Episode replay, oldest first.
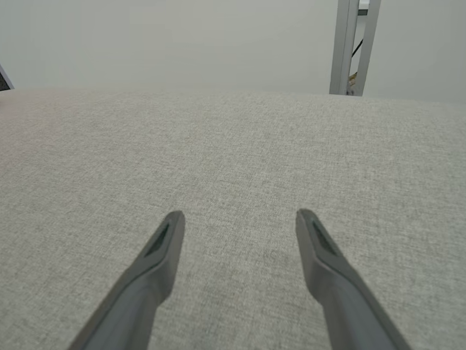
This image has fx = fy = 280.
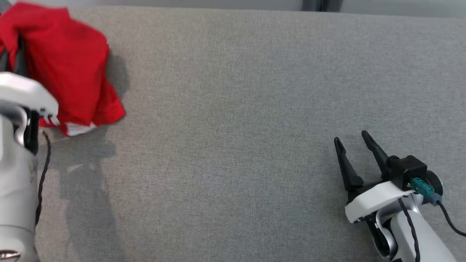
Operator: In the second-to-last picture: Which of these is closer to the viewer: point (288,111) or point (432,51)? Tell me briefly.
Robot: Closer: point (288,111)
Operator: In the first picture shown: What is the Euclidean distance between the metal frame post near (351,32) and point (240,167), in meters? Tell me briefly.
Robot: approx 0.410 meters
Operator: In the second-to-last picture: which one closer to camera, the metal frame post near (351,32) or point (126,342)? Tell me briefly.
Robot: Closer: point (126,342)
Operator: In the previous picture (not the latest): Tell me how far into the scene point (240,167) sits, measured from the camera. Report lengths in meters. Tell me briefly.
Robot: Estimated at 0.185 meters.
